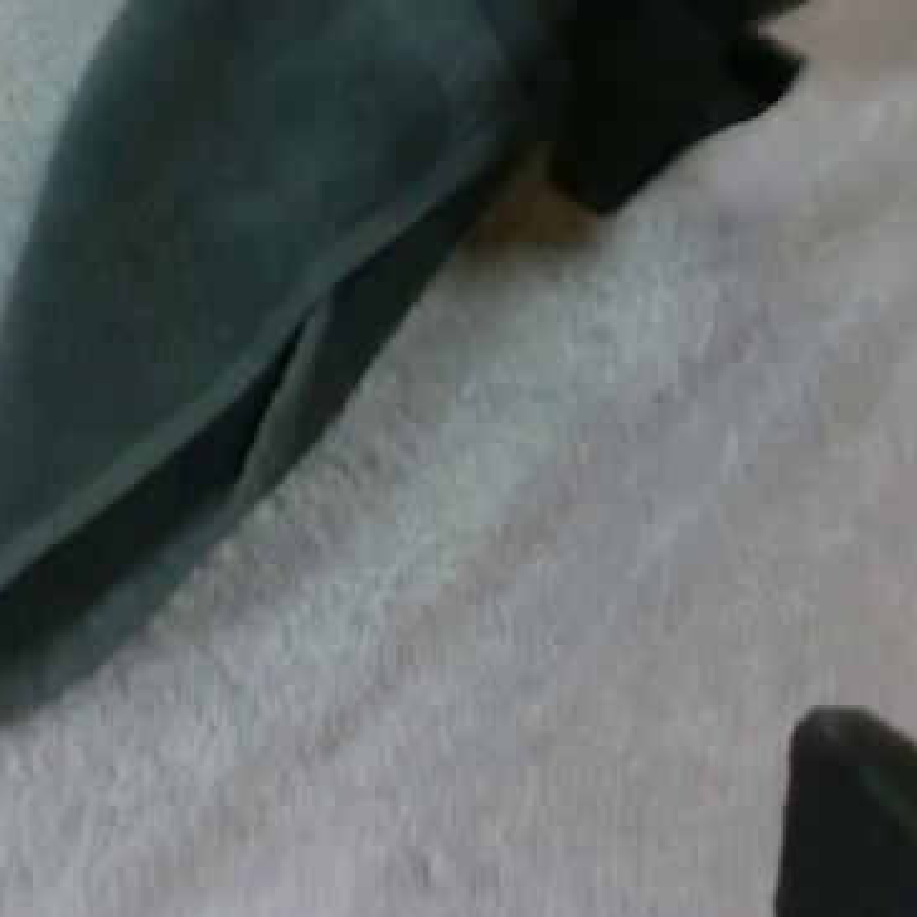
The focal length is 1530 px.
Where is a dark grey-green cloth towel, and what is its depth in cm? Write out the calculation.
Position in the image: (326, 71)
Opposite edges: (51, 165), (361, 375)
Size in the image = sqrt((361 - 51)^2 + (375 - 165)^2) = 374 px
Physical size ≈ 8.8 cm
Depth = focal length * physical size / size in the image = 1530 * 8.8 / 374 = 36.0 cm
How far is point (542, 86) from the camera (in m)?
0.339
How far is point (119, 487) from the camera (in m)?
0.321
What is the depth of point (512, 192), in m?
0.387
